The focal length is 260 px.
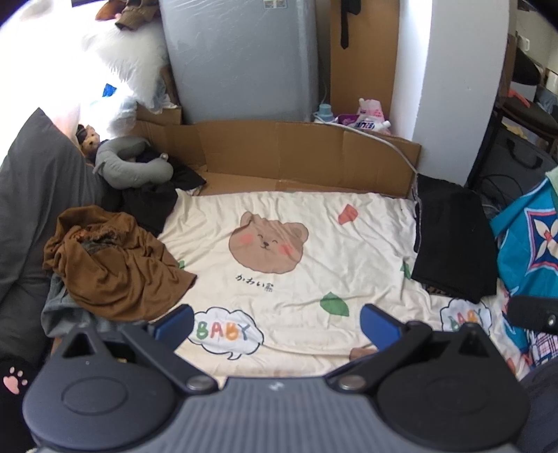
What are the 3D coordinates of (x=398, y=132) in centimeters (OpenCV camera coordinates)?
(41.1, -38.2, 75.9)

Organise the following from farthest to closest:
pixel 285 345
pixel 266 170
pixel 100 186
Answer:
pixel 266 170 → pixel 100 186 → pixel 285 345

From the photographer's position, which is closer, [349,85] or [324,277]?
[324,277]

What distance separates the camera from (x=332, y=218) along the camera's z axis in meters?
0.737

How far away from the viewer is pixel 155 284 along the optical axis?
23.49 inches

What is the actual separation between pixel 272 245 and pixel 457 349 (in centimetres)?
62.2

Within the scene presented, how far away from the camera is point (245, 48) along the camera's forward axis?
588mm

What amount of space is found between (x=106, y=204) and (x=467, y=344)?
88.0cm

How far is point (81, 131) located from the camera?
63.6 centimetres

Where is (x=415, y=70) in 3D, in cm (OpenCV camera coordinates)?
(38.5, -48.9, 52.6)

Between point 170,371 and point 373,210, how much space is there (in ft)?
2.488

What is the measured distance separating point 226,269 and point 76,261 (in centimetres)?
38.6

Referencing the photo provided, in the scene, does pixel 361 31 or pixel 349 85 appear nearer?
pixel 361 31

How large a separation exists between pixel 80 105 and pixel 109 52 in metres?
0.205

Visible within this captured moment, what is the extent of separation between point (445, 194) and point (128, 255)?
0.879 metres

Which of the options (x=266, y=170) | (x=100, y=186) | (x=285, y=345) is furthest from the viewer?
(x=266, y=170)

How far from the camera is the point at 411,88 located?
58.2 cm

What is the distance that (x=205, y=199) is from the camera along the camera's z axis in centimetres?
82.2

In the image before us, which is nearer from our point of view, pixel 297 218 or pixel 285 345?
pixel 285 345

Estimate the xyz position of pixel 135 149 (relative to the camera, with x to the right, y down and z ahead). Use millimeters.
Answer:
(-532, -351, 805)

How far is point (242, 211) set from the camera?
0.774 meters

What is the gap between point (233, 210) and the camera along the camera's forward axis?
0.780m

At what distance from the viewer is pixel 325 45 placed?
737mm
